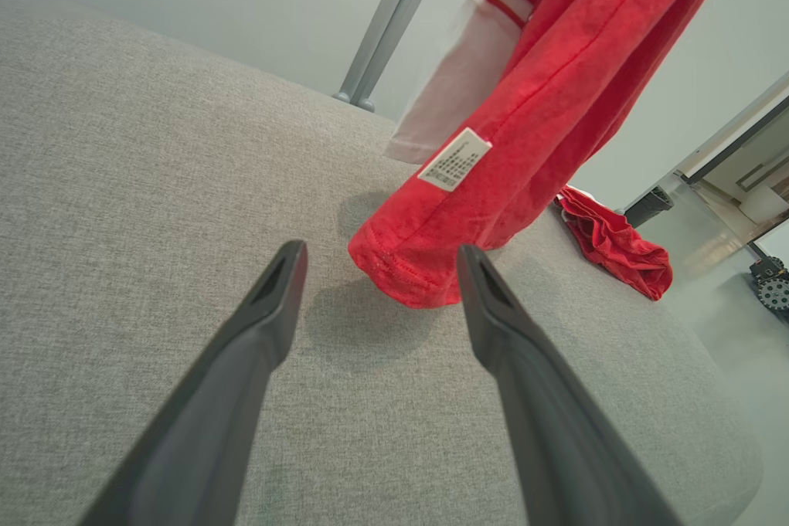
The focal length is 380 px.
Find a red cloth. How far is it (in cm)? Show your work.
Pixel: (615, 249)
Edge pixels: (563, 211), (672, 279)
Apparent size = √((672 - 563)² + (279 - 211)²) = 128 px
Physical size ≈ 16.0 cm
Distance from the camera = focal length × physical size / apparent size = 380 × 16.0 / 128 = 47.5 cm
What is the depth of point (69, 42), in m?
0.282
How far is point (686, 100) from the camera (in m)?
0.881
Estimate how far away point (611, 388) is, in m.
0.325
